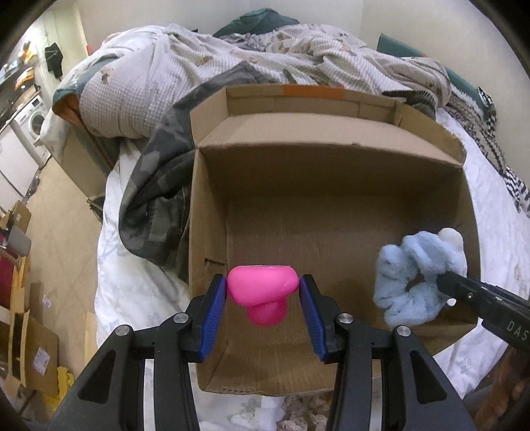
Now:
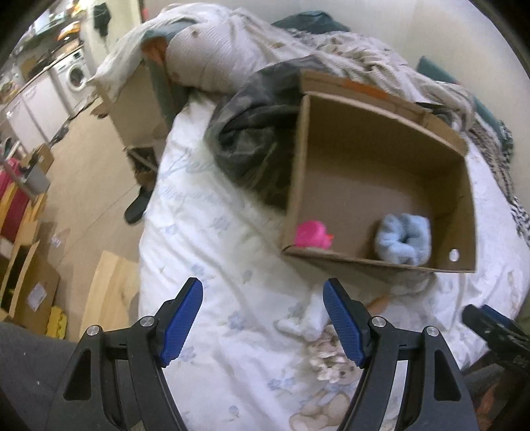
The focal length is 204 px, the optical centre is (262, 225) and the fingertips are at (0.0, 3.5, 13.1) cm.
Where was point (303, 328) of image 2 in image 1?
[255, 427]
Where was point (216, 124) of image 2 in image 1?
[122, 204]
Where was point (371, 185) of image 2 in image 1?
[337, 230]
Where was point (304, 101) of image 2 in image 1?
[195, 160]
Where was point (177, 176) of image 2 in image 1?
[111, 261]
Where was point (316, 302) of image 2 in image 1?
[266, 405]
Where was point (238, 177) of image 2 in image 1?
[160, 264]
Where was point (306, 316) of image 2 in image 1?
[256, 419]
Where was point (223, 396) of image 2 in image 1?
out of view
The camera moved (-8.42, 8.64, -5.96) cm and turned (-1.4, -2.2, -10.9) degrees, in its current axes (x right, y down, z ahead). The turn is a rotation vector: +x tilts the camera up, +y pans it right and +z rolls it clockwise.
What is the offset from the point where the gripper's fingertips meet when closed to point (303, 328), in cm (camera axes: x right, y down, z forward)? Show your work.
Same point in image 1: (255, 427)
Lens distortion: too large to triangulate
Depth ≈ 19.6 cm
Right of the camera ≈ 4.4 cm
Down from the camera ≈ 10.9 cm
Offset = (right, down, depth) - fingertips = (4.4, 10.9, 19.6) - (0.0, 3.5, 13.1) = (4.4, 7.4, 6.5) cm
Between the fingers? no
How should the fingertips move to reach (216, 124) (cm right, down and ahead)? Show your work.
Same point in image 1: (122, 204)
Lens distortion: too large to triangulate
Depth ≈ 26.2 cm
Right of the camera ≈ -6.6 cm
Down from the camera ≈ -14.5 cm
Offset = (right, down, depth) - fingertips = (-6.6, -14.5, 26.2) - (0.0, 3.5, 13.1) = (-6.6, -18.0, 13.1) cm
Between the fingers? no
